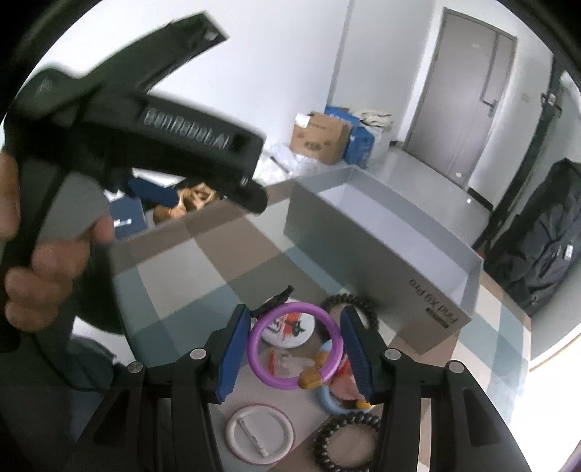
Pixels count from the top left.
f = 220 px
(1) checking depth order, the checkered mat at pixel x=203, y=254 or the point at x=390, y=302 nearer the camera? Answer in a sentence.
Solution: The nearer to the camera, of the checkered mat at pixel x=203, y=254 and the point at x=390, y=302, is the point at x=390, y=302.
